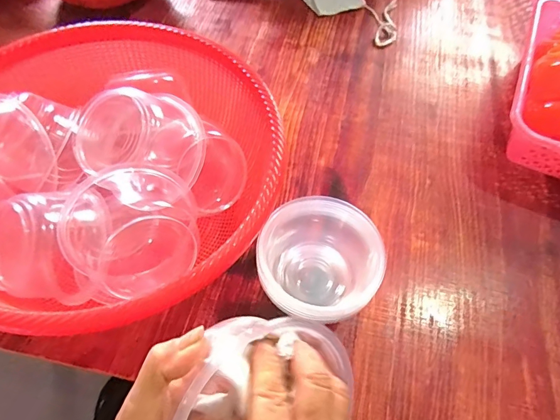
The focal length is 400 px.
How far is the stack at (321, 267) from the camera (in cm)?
39.7
